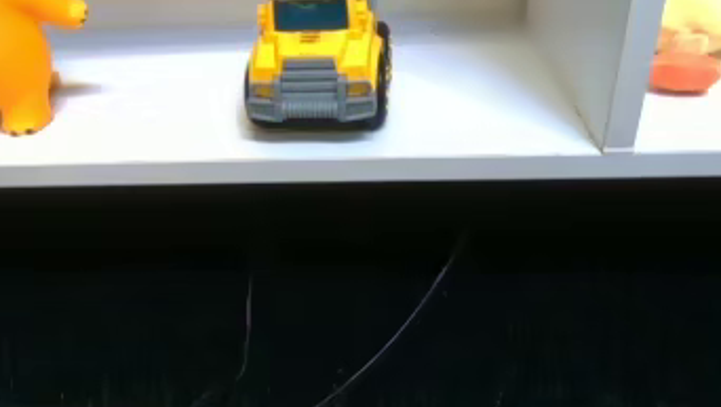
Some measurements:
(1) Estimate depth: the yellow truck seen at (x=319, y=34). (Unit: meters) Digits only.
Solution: 0.295
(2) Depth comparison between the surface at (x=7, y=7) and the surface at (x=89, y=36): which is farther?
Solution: surface at (x=89, y=36)
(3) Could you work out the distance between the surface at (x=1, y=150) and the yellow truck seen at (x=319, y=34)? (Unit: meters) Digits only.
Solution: 0.163
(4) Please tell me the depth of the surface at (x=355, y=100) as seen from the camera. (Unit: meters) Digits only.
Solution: 0.294
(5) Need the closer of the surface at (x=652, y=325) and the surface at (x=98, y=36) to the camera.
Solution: surface at (x=652, y=325)
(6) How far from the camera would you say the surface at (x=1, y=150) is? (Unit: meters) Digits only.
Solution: 0.314
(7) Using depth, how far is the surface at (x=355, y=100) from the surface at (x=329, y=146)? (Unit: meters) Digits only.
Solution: 0.026
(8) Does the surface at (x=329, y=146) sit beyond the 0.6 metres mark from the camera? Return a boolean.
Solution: false
